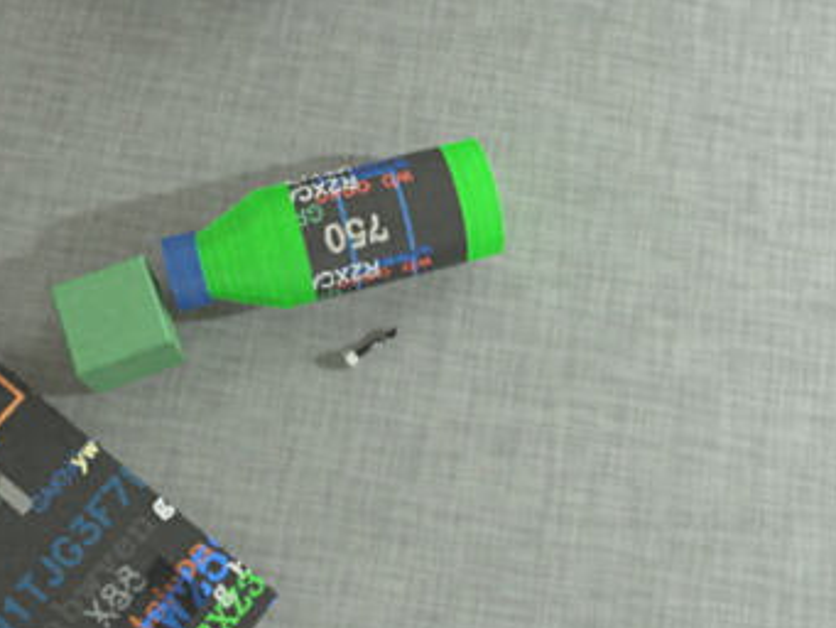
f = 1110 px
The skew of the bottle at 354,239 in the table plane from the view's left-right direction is 16°.
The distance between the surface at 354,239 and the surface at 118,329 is 4 inches.
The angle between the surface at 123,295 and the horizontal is 0°.
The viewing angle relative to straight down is 16°.
